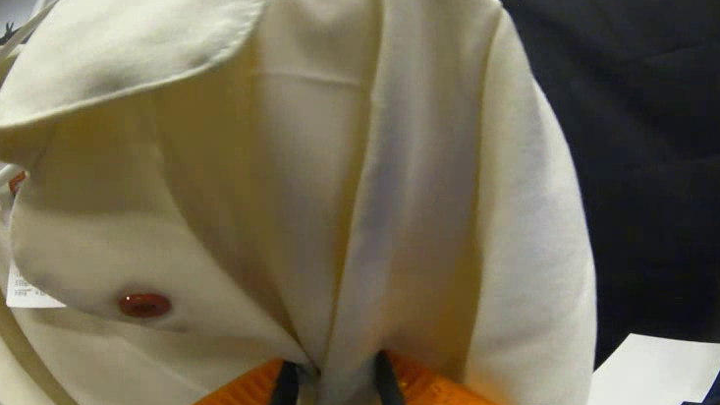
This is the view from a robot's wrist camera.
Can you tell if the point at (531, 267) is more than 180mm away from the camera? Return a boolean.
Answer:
false
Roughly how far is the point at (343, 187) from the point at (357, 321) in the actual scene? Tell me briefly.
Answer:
The point at (343, 187) and the point at (357, 321) sit about 53mm from each other.
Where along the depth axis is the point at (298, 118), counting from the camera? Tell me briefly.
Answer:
The distance between the lens and the point at (298, 118) is 91mm.
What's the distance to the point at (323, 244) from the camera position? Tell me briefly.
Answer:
In this image, the depth of the point at (323, 244) is roughly 99mm.
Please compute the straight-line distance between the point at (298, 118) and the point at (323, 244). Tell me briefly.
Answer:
The straight-line distance between the point at (298, 118) and the point at (323, 244) is 46mm.
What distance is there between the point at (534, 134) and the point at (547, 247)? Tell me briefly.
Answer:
The vector from the point at (534, 134) to the point at (547, 247) has a length of 43mm.
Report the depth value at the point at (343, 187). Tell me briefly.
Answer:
From where the picture was taken, the point at (343, 187) is about 96mm away.
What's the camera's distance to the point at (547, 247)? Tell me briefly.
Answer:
The range from the camera to the point at (547, 247) is 91mm.
